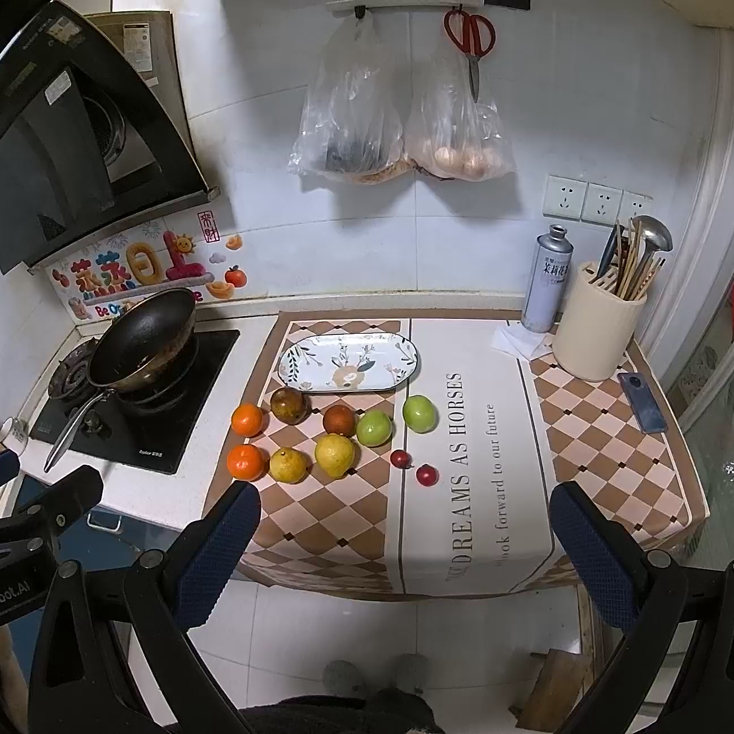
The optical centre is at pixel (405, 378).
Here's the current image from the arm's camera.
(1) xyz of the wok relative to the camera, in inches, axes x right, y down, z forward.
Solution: (-25.2, -3.8, 26.2)
